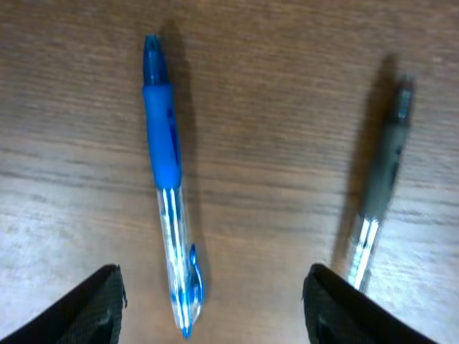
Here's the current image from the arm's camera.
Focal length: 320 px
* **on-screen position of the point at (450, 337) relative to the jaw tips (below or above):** below
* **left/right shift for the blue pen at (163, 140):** left 2.1 cm
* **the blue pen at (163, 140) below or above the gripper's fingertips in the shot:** above
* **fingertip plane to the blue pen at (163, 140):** 4.3 cm
